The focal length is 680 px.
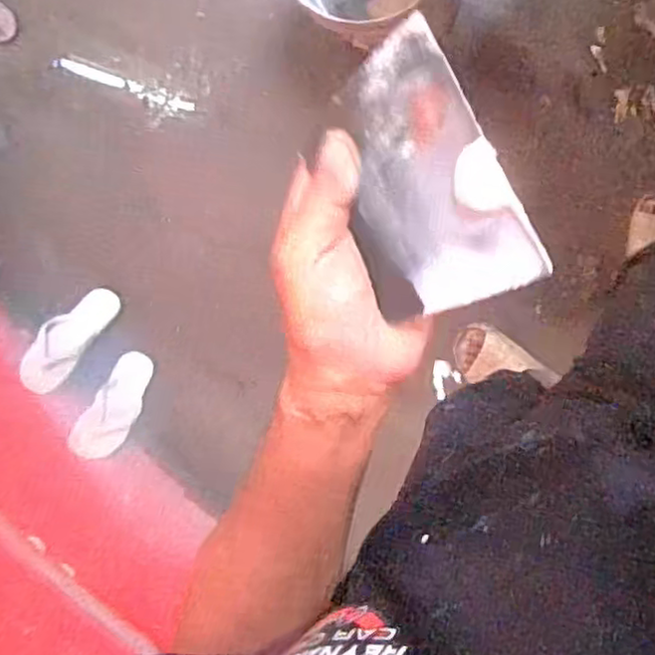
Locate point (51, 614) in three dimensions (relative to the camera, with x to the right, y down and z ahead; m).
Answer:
(-0.387, 0.414, 1.065)

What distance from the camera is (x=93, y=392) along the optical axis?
148.2cm

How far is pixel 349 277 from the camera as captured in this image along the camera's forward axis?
0.31 m

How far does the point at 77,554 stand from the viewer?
1461 millimetres

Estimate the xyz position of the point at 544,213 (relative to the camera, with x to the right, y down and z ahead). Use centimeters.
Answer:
(43.8, -23.0, 130.1)

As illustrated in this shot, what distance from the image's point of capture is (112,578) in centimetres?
149.0

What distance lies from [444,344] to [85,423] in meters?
0.72

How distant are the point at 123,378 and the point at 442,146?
50.50 inches

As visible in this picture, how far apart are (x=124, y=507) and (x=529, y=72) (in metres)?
1.21

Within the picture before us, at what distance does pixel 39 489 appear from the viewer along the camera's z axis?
144.5 cm

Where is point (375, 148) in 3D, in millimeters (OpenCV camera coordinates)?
(24, -83, 310)

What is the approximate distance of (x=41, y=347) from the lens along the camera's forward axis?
1.43 meters

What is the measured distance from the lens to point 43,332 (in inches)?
56.29

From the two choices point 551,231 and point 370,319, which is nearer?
point 370,319

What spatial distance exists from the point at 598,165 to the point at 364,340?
1.09 meters

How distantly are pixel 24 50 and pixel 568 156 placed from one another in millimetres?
1134

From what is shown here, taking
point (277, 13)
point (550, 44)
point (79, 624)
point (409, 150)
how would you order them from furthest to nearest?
point (277, 13) > point (550, 44) > point (79, 624) > point (409, 150)

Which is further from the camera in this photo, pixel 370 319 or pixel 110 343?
pixel 110 343

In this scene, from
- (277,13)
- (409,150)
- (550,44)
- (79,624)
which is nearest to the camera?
(409,150)

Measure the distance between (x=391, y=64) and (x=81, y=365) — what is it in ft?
4.28

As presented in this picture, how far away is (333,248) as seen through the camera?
31.1 cm

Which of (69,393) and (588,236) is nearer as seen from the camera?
(588,236)

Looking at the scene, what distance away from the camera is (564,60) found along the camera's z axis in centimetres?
123.8
